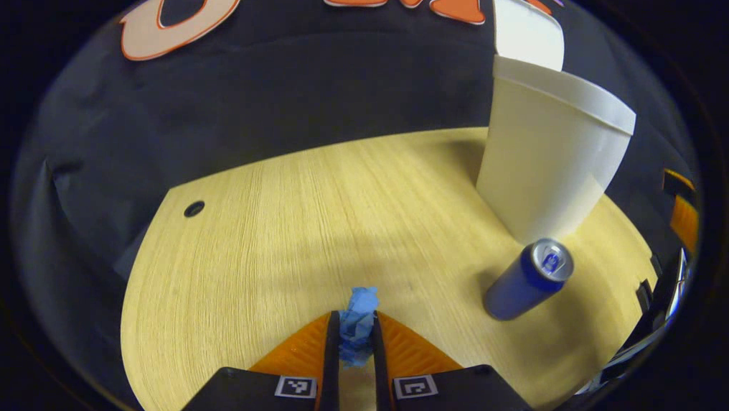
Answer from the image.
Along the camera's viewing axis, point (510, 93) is 17.0cm out.
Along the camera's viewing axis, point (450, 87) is 38.2cm out.
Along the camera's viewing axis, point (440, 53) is 32.4cm out.
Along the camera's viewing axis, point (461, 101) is 40.9cm out.
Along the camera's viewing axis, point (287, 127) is 36.2cm out.
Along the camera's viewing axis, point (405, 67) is 34.0cm out.
